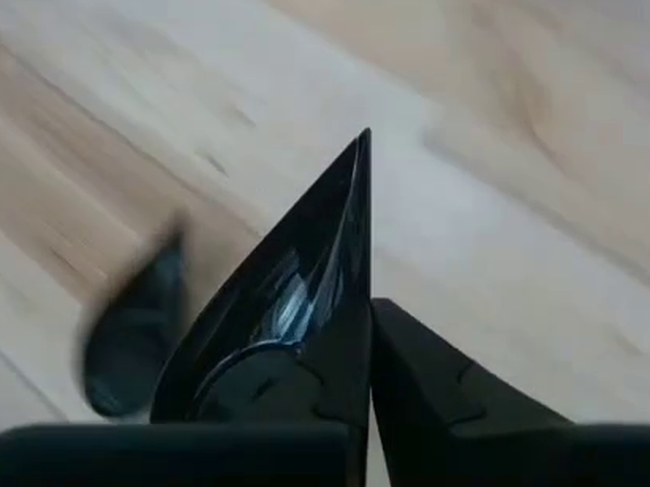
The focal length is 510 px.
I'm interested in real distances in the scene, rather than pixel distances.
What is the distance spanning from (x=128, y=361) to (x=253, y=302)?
0.137 meters

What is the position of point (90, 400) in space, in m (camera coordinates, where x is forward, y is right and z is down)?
(0.226, -0.104, 0.070)

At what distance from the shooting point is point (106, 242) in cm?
24.5

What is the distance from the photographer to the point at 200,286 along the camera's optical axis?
0.770 feet

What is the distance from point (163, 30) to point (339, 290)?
0.209 meters

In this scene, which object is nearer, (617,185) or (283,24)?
(617,185)

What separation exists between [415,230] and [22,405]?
199mm

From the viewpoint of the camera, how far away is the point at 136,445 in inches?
1.37

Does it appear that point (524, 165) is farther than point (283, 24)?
No

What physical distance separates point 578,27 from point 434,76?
6.7 cm

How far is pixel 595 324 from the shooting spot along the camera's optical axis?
0.207 meters

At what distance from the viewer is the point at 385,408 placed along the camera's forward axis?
8.7 cm

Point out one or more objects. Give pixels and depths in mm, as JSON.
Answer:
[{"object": "glossy black teardrop mini plate", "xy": [287, 285], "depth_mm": 111}]

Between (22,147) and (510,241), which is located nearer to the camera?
(510,241)

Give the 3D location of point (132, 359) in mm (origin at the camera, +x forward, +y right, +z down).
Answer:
(224, -84, 51)

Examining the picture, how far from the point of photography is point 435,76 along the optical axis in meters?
0.232

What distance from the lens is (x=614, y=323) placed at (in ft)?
0.677

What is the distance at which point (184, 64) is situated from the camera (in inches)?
9.96
